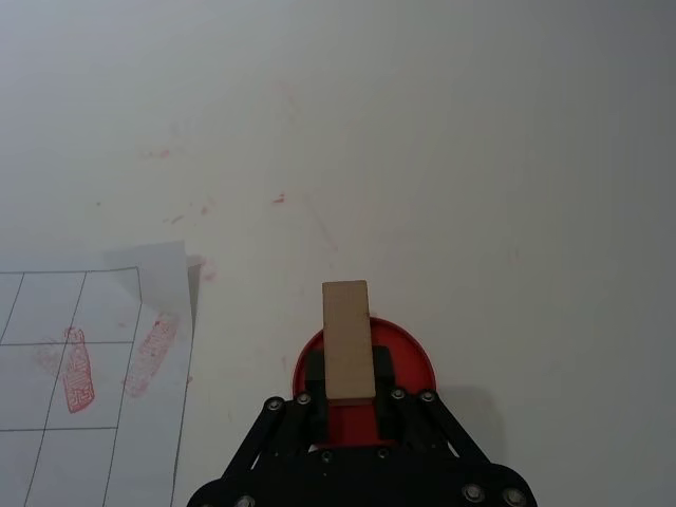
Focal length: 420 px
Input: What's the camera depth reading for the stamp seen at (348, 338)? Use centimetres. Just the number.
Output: 16.3
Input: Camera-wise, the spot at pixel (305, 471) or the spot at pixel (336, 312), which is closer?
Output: spot at pixel (305, 471)
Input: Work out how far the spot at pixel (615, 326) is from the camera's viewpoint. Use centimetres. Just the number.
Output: 21.7
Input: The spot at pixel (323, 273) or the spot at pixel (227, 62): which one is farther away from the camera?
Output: spot at pixel (227, 62)
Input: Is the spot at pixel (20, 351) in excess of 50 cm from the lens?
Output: no
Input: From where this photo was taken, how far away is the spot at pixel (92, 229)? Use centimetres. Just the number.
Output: 24.2
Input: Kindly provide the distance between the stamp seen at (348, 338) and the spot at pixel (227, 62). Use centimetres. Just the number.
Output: 22.7
